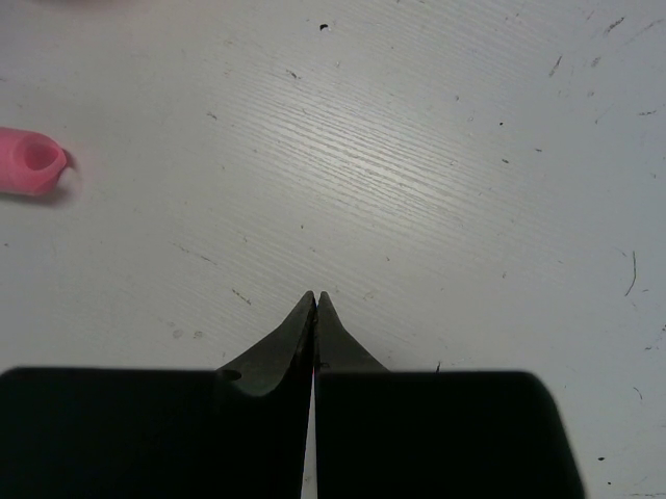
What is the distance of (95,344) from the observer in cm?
28.6

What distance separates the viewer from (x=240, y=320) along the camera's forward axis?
0.909 feet

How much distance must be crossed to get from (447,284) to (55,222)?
10.91 inches

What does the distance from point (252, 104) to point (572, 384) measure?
28.0 centimetres

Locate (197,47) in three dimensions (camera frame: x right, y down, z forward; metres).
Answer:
(-0.094, -0.144, 0.279)

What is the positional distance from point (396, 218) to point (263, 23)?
161 mm

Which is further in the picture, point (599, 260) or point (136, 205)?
point (136, 205)

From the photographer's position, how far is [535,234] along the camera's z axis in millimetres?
261

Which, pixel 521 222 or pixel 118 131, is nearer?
pixel 521 222

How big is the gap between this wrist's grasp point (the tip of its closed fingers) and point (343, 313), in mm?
124

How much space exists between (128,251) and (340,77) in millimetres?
189

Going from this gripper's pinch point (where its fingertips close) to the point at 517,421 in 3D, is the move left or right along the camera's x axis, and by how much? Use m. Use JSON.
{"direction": "right", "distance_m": 0.021}

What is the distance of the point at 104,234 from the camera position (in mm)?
285

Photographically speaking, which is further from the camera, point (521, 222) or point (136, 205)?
point (136, 205)

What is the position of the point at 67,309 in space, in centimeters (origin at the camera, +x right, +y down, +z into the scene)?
(-19.0, 3.8, 28.8)

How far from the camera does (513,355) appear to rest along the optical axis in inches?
10.31

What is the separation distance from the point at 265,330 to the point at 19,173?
0.184 metres

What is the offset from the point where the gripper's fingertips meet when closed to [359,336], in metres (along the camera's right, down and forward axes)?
(0.024, 0.037, 0.121)

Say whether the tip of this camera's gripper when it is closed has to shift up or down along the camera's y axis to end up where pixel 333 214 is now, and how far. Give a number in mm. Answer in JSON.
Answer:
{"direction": "up", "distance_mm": 44}

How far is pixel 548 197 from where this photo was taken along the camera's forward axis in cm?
26.0

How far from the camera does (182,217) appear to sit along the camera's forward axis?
280 millimetres

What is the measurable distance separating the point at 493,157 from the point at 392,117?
0.231 feet

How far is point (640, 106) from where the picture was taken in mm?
255

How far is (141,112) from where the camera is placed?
28.3cm

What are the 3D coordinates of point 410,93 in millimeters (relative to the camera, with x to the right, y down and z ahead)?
(51, -107, 267)
